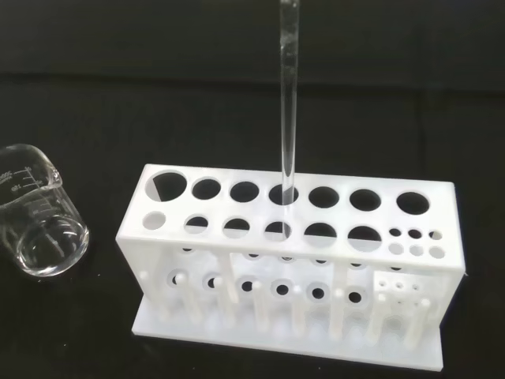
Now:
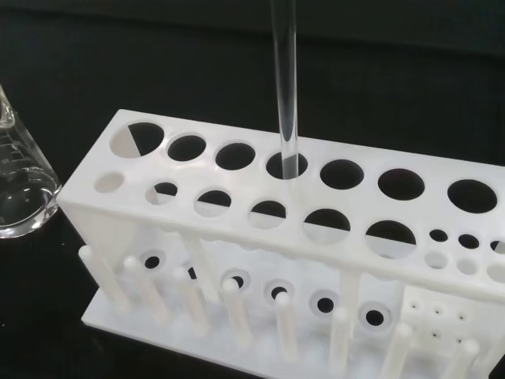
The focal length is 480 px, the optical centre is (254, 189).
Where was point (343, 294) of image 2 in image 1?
[337, 279]
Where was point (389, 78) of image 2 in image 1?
[337, 112]
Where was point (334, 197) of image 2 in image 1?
[322, 214]
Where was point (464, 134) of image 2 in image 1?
[399, 152]
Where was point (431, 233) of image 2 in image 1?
[390, 231]
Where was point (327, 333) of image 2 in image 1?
[325, 311]
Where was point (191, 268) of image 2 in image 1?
[211, 280]
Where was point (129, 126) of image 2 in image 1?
[156, 177]
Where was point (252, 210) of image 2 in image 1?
[265, 230]
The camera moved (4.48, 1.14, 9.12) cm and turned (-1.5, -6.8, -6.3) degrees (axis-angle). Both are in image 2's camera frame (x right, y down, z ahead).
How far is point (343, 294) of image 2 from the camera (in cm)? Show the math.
Match in image 1: (337, 279)
Lens distortion: small
Without the rotation = (337, 279) rotated by (1.5, 6.8, 6.3) degrees = (386, 280)
Parallax in x = 386 − 343 = 43 px
Pixels from centre = 386 − 254 = 132 px
Depth = (focal length × move right − pixels from centre × move ahead) / parallax = (480 × 4.48 − 132 × 9.12) / 43 = (2150.4 − 1203.84) / 43 = 946.56 / 43 = 22.0 cm
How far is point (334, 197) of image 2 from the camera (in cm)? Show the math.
Match in image 1: (322, 214)
Lens distortion: small
Without the rotation = (322, 214) rotated by (1.5, 6.8, 6.3) degrees = (379, 213)
Parallax in x = 379 − 334 = 45 px
Pixels from centre = 379 − 254 = 125 px
Depth = (focal length × move right − pixels from centre × move ahead) / parallax = (480 × 4.48 − 125 × 9.12) / 45 = (2150.4 − 1140) / 45 = 1010.4 / 45 = 22.5 cm
